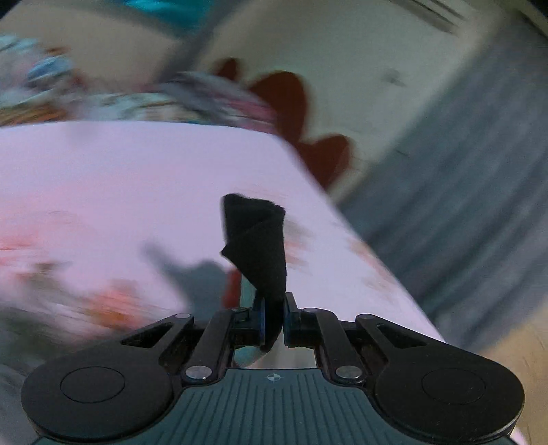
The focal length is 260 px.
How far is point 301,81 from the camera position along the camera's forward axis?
1.553 metres

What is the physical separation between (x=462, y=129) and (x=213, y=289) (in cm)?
164.1

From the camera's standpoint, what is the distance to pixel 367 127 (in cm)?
145.3

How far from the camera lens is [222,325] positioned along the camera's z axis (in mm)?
86

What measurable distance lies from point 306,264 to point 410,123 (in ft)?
4.900

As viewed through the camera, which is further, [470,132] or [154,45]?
[154,45]

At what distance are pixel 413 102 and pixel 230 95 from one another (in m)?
1.107

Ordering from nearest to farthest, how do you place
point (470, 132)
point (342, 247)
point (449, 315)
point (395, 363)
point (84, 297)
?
point (395, 363) → point (84, 297) → point (342, 247) → point (470, 132) → point (449, 315)

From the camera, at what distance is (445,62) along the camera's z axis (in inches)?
43.13

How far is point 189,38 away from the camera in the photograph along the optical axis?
140.2 centimetres

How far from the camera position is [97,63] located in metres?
1.107

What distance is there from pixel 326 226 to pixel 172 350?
365 mm

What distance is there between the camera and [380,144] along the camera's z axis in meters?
1.435

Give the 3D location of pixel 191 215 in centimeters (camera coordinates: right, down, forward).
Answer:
(-7.3, -1.7, 21.9)

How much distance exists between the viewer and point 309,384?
2.21 inches

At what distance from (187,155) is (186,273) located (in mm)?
170

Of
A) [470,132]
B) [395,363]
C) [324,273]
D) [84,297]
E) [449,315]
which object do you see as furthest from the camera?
[449,315]

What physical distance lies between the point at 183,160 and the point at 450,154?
151.8 cm

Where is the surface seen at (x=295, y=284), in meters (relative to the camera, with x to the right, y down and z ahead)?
(0.021, 0.049, 0.250)

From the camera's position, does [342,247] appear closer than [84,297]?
No

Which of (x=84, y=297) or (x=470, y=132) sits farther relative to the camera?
(x=470, y=132)

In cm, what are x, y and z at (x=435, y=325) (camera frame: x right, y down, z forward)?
(104.9, 58.7, 135.0)

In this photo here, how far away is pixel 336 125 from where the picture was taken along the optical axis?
5.013 feet
